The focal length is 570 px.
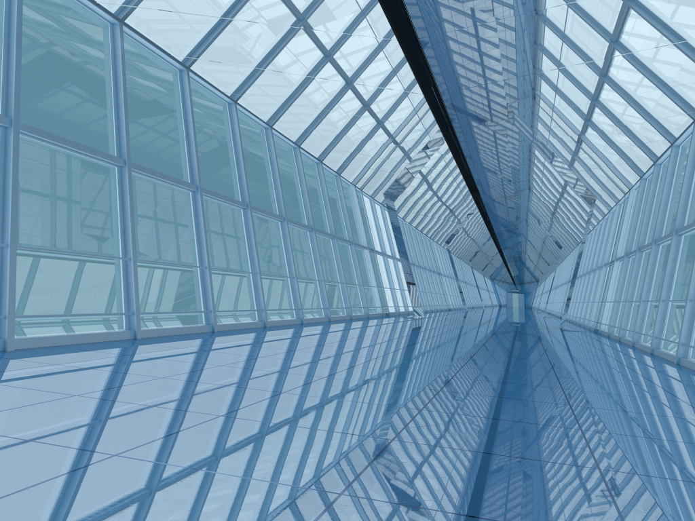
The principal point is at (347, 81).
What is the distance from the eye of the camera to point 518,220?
73.6ft

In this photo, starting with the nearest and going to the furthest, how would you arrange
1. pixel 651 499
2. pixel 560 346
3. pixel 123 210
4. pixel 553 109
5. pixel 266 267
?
pixel 651 499, pixel 123 210, pixel 553 109, pixel 560 346, pixel 266 267

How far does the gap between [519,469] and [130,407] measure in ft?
7.21

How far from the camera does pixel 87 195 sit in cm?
4242

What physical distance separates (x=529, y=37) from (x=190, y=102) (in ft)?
20.4

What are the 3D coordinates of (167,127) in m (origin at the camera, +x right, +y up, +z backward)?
(-13.25, -3.37, -42.41)

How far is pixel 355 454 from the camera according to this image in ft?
8.94

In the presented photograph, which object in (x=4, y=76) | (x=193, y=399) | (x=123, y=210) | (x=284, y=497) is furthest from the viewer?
(x=123, y=210)

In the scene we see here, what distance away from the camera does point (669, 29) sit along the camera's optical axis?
741 cm

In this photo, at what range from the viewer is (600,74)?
864 cm

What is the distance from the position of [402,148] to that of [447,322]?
8364 millimetres

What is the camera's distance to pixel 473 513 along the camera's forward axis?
207 cm

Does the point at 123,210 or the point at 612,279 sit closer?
the point at 123,210

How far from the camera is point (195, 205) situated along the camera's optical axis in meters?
9.78

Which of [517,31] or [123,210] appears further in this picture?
[123,210]

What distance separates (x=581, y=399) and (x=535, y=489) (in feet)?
9.29

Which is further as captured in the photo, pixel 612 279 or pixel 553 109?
pixel 612 279

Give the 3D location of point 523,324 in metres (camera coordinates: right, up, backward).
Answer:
(6.41, -8.86, -20.92)

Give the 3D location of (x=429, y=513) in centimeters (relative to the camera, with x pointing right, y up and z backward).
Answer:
(29, -153, -204)

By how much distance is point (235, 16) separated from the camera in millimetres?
7491

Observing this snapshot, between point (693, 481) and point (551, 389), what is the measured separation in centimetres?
277

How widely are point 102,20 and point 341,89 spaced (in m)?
45.4

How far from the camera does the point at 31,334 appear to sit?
3991 cm
